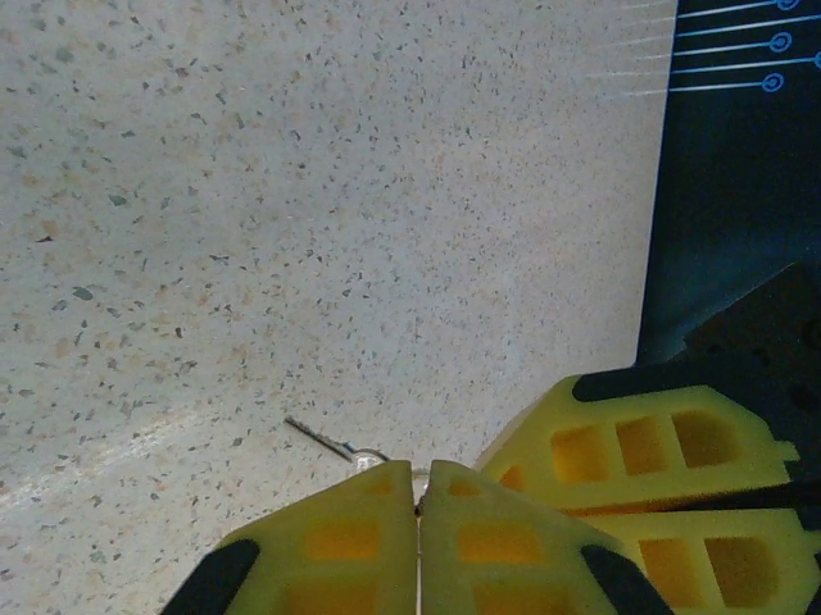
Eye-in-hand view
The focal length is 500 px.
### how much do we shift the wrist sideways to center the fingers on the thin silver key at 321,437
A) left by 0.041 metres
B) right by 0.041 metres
A)

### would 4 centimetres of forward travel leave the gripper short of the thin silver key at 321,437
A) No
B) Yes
B)

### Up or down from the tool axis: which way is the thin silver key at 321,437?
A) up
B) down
B)

